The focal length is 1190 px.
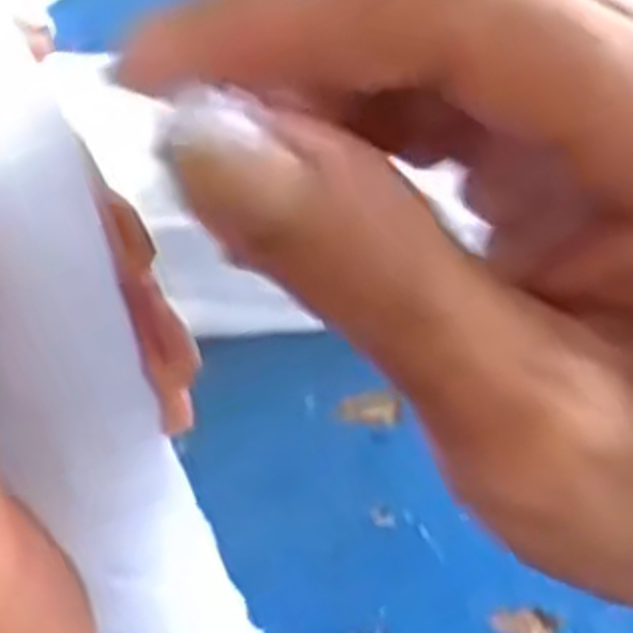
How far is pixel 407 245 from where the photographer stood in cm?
14.3

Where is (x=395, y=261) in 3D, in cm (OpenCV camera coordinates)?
(0.9, -0.7, 14.3)

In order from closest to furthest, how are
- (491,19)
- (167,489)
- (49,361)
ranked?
(491,19) → (49,361) → (167,489)

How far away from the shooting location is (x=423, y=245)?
0.14 m

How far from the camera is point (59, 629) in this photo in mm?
157

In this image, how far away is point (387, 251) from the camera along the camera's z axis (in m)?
0.14

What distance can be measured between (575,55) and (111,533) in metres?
0.11

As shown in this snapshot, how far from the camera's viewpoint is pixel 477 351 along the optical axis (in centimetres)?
14.4

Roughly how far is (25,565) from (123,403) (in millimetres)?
38

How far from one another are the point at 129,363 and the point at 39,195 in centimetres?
3.8

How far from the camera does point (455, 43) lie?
141 mm

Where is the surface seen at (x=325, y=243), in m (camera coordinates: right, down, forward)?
(0.001, -0.009, 0.142)

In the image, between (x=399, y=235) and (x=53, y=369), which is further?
(x=53, y=369)

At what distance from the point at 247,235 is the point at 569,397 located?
0.144 feet

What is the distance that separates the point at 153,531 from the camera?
0.682 feet

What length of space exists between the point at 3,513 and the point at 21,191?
42 millimetres

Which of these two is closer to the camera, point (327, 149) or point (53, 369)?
point (327, 149)

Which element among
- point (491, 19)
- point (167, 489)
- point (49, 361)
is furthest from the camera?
point (167, 489)

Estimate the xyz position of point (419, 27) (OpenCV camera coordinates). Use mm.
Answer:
(12, -34, 141)

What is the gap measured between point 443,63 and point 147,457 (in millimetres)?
87

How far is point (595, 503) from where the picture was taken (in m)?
0.15

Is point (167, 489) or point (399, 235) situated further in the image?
point (167, 489)

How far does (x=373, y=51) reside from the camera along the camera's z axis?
0.14m
